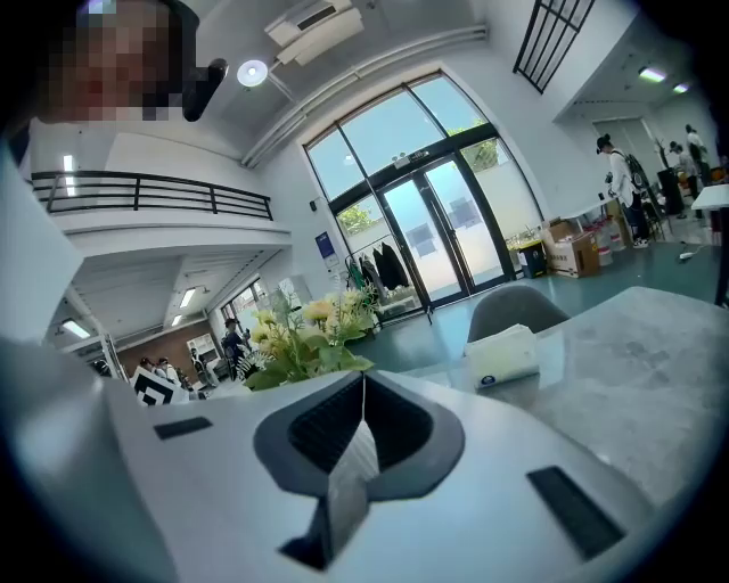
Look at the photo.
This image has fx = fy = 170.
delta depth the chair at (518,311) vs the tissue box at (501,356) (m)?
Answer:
0.24 m
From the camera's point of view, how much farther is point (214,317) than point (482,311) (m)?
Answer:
4.71 m
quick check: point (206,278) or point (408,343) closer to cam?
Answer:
Point (408,343)
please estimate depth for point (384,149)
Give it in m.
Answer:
2.87 m
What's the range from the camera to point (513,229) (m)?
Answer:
2.44 m
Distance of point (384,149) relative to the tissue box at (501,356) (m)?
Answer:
3.90 m
